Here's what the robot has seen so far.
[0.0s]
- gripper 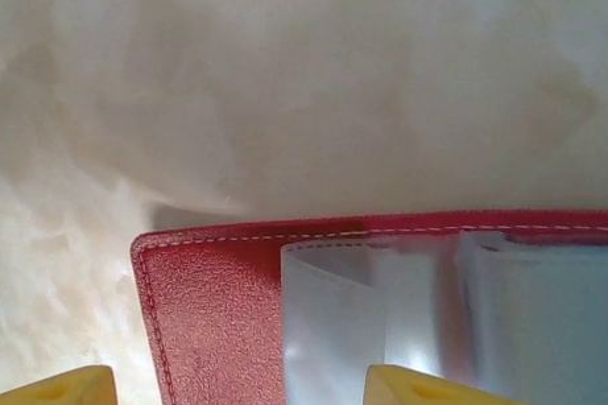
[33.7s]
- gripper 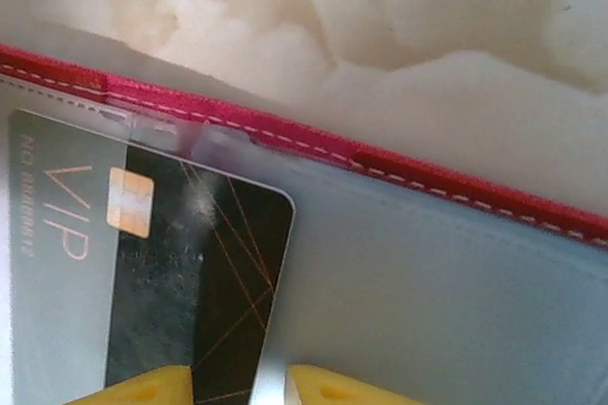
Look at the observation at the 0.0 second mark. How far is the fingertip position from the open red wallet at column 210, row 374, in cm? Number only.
3.7
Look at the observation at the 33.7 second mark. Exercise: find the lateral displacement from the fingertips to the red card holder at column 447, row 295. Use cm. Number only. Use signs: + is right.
3.3
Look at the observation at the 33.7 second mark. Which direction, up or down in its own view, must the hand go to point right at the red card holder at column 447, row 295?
up
